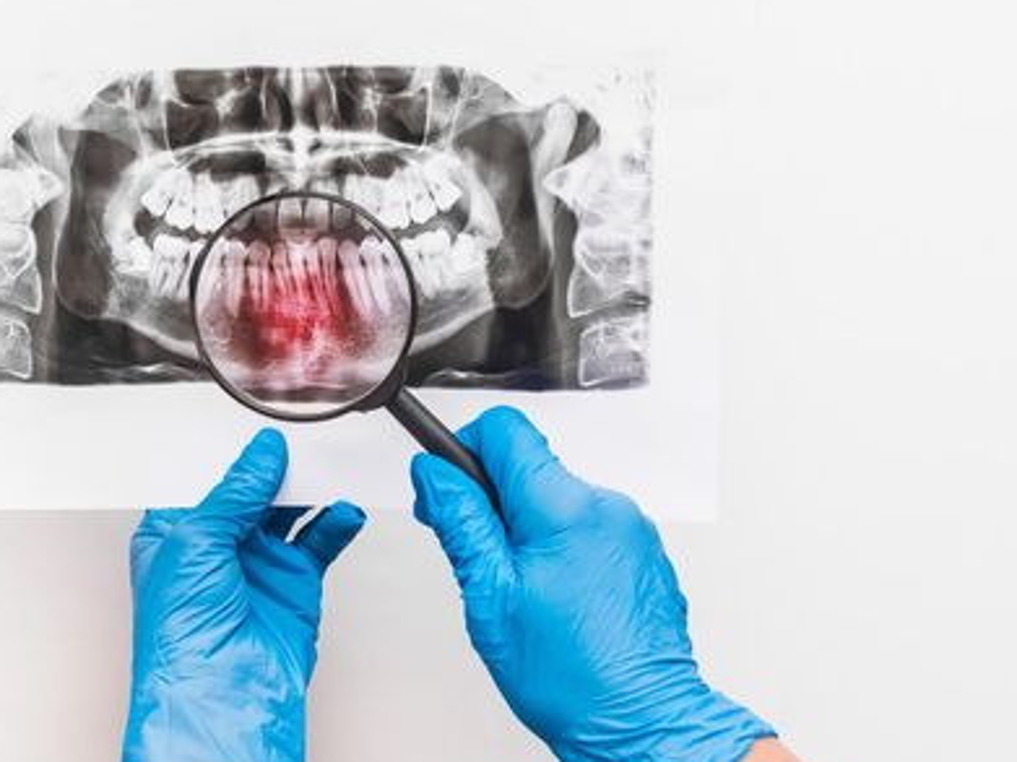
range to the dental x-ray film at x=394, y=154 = 50.6 centimeters
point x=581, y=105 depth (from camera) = 50.1 centimeters
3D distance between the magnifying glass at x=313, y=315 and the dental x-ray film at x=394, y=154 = 6.7 centimeters
